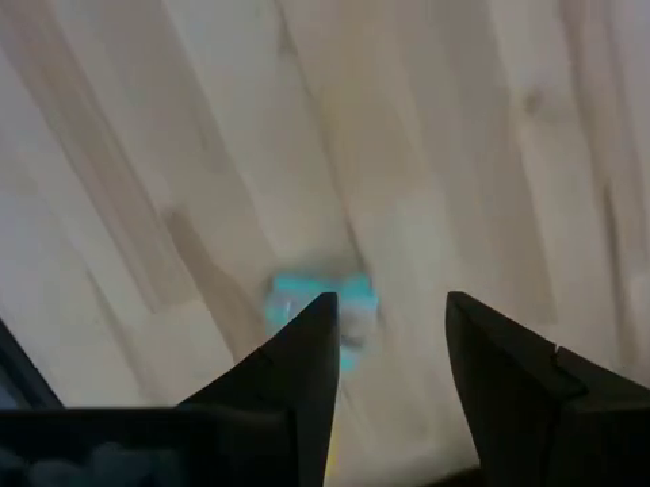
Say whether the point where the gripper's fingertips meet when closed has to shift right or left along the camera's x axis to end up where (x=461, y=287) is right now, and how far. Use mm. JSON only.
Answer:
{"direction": "right", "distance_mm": 54}

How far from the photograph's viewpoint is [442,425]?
0.868ft

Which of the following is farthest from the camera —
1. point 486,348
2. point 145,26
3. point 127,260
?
point 127,260

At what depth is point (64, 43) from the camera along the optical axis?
19.7cm

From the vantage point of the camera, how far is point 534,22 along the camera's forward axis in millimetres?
193

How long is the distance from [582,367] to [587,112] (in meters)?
0.18

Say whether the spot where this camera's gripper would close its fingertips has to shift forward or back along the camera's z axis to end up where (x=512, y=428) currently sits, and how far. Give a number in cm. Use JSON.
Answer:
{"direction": "back", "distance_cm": 3.6}

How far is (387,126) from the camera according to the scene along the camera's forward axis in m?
0.21

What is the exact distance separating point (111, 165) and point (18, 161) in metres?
0.04

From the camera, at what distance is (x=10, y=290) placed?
0.767 ft

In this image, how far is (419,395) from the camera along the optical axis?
257 millimetres

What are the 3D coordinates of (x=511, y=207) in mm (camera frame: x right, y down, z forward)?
(96, -19, 221)

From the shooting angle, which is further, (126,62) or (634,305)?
(634,305)

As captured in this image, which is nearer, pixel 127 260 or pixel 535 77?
pixel 535 77

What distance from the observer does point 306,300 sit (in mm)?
228

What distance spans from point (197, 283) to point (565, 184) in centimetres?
19.6

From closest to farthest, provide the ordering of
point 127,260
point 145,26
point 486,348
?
point 486,348 < point 145,26 < point 127,260

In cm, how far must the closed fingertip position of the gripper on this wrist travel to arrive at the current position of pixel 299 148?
12.6

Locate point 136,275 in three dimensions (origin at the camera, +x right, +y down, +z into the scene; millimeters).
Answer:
(-95, 16, 231)

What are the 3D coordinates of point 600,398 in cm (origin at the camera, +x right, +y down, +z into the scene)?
(3.8, 2.1, 5.7)

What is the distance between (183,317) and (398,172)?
135mm

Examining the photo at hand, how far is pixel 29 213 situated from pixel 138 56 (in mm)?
92

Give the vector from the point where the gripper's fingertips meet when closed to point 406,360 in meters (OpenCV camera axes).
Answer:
(0.027, 0.048, 0.142)

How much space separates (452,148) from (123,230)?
16.6 cm

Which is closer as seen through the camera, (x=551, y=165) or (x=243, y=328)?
(x=551, y=165)

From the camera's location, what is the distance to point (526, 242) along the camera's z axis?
0.23 meters

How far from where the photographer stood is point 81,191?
0.714 feet
